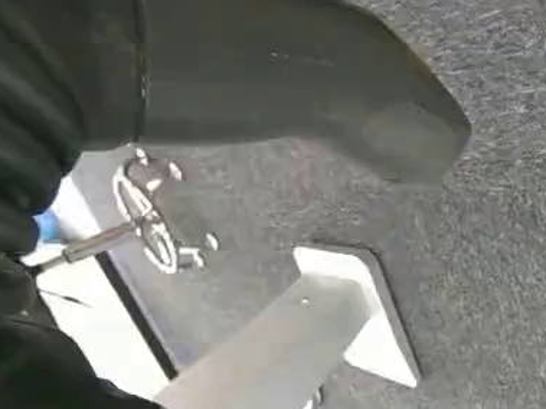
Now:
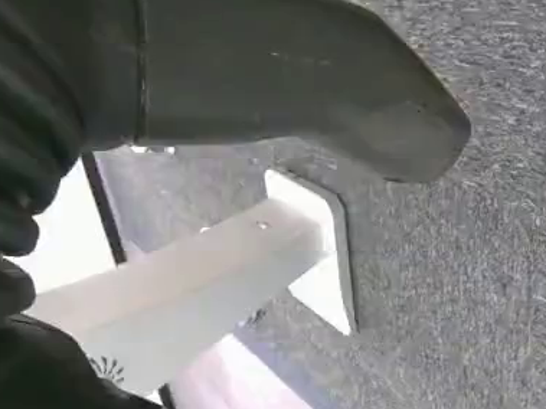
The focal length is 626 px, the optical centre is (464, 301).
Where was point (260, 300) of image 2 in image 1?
[318, 379]
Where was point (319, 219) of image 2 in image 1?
[356, 278]
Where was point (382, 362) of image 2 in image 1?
[457, 403]
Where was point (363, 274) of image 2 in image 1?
[414, 319]
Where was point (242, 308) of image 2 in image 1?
[303, 392]
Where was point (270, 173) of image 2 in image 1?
[298, 250]
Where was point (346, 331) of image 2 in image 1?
[413, 384]
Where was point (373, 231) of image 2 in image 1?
[413, 272]
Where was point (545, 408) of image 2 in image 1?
out of view
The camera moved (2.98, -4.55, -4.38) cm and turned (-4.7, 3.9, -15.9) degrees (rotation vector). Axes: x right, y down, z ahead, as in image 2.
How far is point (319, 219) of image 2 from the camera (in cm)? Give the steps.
In image 1: (356, 278)
Lens distortion: small
Corrected for the turn = (356, 278) rotated by (4.7, -3.9, 15.9) degrees = (329, 191)
Parallax in y = 191 - 219 = -28 px
Pixels from centre = 191 - 301 = -110 px
Depth = (focal length * move down - pixels from centre * move ahead) / parallax = (626 * (-4.55) - (-110) * (-4.38)) / (-28) = (-2848.3 - 481.8) / (-28) = -3330.1 / (-28) = 118.9 cm
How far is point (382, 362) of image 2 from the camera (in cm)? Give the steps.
In image 1: (457, 403)
Lens distortion: small
Corrected for the turn = (457, 403) rotated by (4.7, -3.9, 15.9) degrees = (395, 340)
Parallax in y = 340 - 362 = -22 px
Pixels from centre = 340 - 301 = 39 px
Depth = (focal length * move down - pixels from centre * move ahead) / parallax = (626 * (-4.55) - 39 * (-4.38)) / (-22) = (-2848.3 - (-170.82)) / (-22) = -2677.48 / (-22) = 121.7 cm
